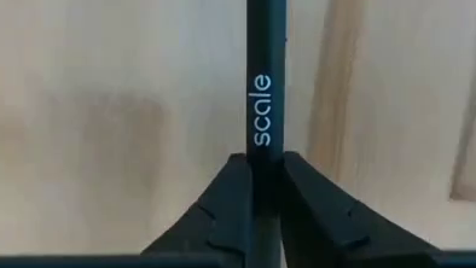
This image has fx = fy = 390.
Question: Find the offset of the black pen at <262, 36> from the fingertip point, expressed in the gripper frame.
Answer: Left: 0.4 cm, up: 4.0 cm, back: 0.3 cm

